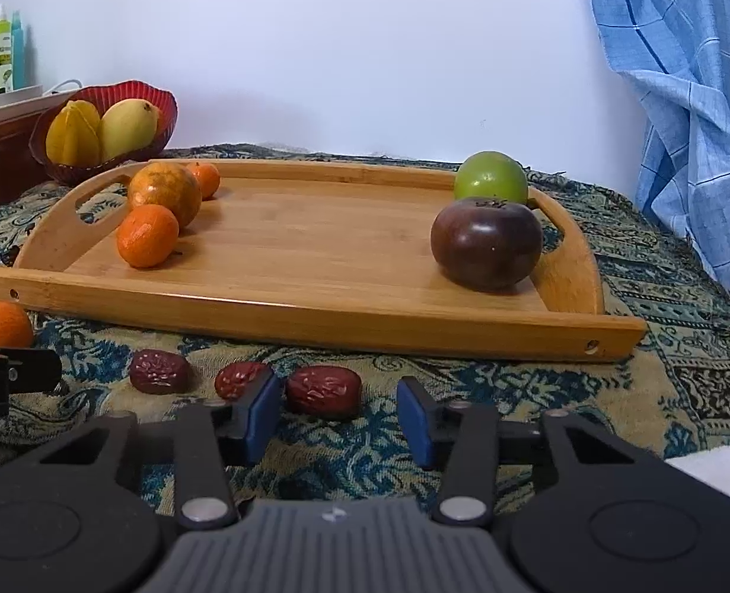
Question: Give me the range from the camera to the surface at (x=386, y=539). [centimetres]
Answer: 5.3 cm from the camera.

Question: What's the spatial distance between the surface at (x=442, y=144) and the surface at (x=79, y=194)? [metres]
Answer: The distance is about 0.557 m.

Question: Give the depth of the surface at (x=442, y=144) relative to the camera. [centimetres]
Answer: That's 68.2 cm.

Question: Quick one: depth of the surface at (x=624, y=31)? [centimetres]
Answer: I'd say 50.7 cm.

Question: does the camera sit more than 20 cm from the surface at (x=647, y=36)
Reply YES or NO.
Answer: YES

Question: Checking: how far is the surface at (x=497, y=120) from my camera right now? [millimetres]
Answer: Roughly 656 mm.

